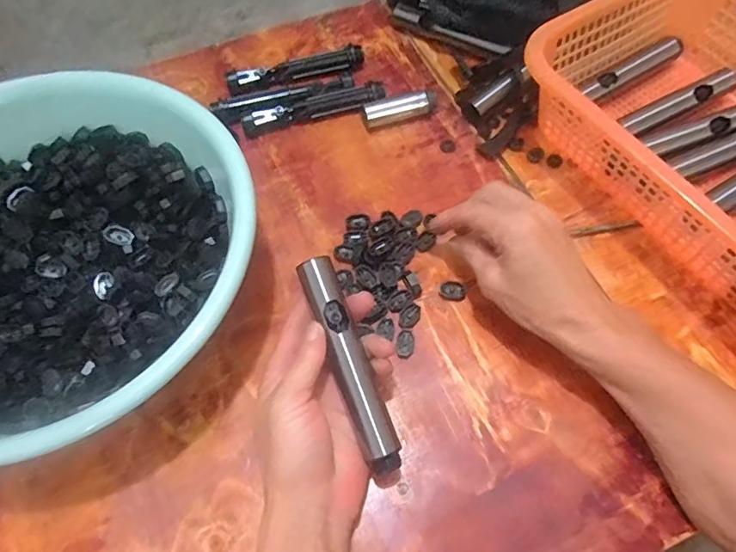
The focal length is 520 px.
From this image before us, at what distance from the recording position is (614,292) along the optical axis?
434 millimetres

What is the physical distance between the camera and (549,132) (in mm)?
494

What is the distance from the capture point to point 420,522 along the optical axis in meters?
0.347

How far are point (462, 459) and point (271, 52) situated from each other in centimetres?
45.3

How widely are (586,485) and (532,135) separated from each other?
1.040ft

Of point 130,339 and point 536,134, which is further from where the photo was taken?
point 536,134

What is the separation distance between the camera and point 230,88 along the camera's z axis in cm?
52.1

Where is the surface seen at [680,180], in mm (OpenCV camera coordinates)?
(227, -69, 377)

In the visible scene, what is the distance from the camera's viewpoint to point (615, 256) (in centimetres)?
45.1

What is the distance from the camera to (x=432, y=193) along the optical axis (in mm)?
477

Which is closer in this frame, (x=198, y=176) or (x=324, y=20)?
(x=198, y=176)

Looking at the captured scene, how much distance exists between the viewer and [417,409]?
383 millimetres

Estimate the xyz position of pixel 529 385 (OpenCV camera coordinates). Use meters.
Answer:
(0.122, 0.083, 0.393)

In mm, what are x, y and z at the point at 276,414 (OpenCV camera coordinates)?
(-54, 82, 308)

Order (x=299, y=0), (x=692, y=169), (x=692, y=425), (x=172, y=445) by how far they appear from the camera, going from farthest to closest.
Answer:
(x=299, y=0) → (x=692, y=169) → (x=172, y=445) → (x=692, y=425)

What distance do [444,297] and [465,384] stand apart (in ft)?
0.242

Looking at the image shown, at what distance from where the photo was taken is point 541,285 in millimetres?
357

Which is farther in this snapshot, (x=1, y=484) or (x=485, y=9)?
(x=485, y=9)

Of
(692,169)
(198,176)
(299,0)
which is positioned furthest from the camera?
(299,0)

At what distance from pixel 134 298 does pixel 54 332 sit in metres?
0.061

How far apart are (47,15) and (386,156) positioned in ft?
1.119

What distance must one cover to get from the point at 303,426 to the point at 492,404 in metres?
0.153

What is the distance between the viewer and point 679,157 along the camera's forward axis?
0.497m
